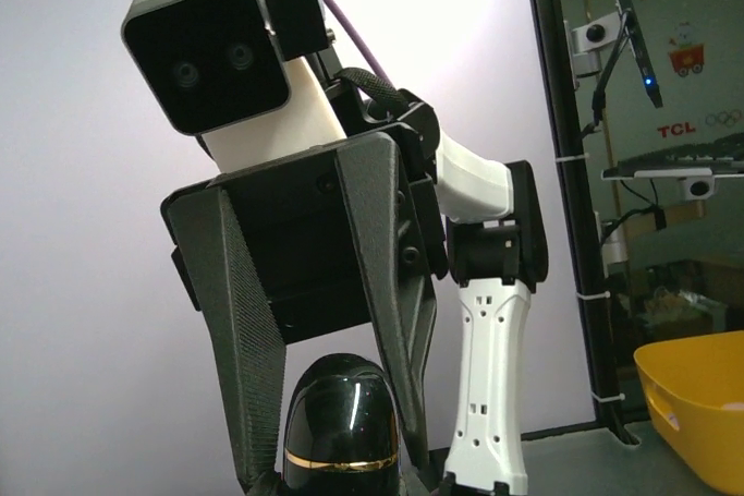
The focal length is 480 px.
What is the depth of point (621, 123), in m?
2.312
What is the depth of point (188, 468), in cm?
75.4
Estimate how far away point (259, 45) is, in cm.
15.3
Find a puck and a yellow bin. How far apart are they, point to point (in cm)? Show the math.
Puck: at (342, 420), depth ≈ 8.2 cm
Yellow bin: at (723, 409), depth ≈ 50.8 cm
Difference across the image ≈ 44.4 cm
Depth difference = 50.8 − 8.2 = 42.6 cm
Distance = √(difference across the image² + depth difference²) = √(44.4² + 42.6²) = 61.5 cm
